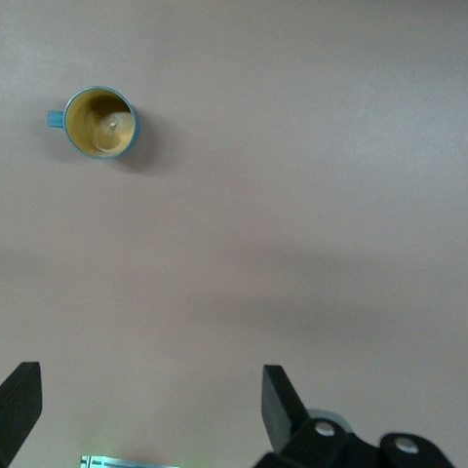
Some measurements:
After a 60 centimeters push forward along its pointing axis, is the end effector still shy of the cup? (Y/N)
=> N
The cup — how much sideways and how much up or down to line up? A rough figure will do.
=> left 10 centimeters and up 18 centimeters
